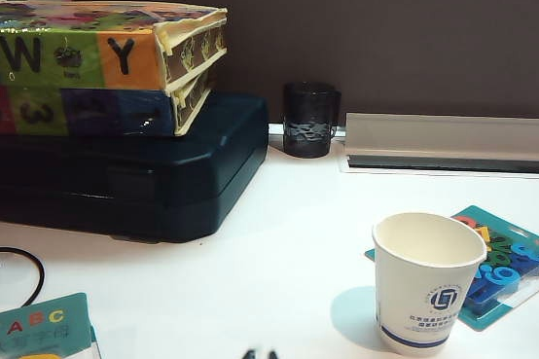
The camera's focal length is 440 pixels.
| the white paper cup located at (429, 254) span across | 61 mm. |
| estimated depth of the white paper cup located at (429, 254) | 340 mm. |
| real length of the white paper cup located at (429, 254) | 102 mm. |
